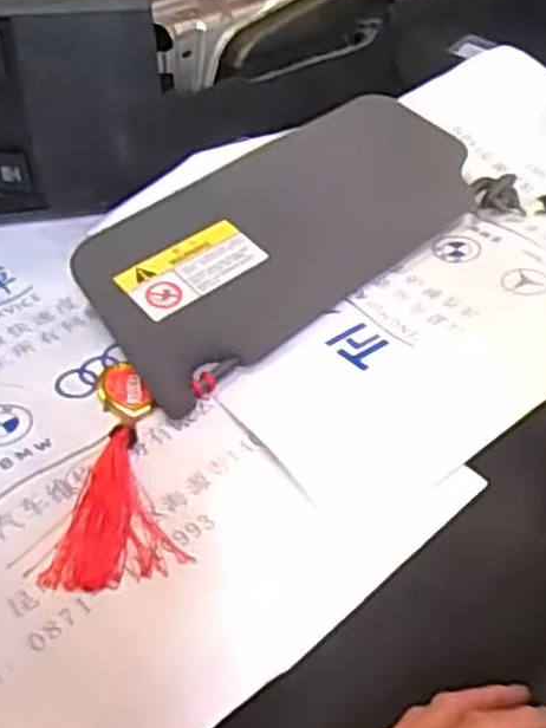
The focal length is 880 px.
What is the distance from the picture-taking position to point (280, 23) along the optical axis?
953 mm

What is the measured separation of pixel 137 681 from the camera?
0.534m

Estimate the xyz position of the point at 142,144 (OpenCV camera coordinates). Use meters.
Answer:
(-0.122, -0.206, 0.818)

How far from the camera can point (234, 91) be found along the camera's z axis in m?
0.874

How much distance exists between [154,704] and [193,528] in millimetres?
121

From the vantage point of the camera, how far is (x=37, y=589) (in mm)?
579

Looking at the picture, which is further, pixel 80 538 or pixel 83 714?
pixel 80 538

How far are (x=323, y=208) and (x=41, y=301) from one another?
0.881ft

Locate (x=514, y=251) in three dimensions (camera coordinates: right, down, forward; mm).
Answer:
(228, -106, 812)

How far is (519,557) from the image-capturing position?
574 mm

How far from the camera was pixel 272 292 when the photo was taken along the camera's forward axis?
0.753 meters

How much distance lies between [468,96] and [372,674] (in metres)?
0.682

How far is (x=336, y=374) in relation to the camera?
0.706m

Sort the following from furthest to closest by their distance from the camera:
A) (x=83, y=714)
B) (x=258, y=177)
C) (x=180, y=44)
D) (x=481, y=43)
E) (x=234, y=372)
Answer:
(x=481, y=43) → (x=180, y=44) → (x=258, y=177) → (x=234, y=372) → (x=83, y=714)

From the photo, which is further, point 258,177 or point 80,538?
point 258,177

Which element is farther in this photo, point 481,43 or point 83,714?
point 481,43

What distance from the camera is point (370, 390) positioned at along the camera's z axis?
2.271 feet

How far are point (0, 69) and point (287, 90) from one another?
0.955 ft

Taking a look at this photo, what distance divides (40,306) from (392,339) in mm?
311

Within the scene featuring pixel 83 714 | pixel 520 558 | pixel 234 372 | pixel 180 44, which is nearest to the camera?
pixel 83 714

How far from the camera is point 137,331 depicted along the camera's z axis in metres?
0.712

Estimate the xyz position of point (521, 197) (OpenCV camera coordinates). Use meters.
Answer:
(0.255, -0.170, 0.877)

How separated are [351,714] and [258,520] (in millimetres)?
148
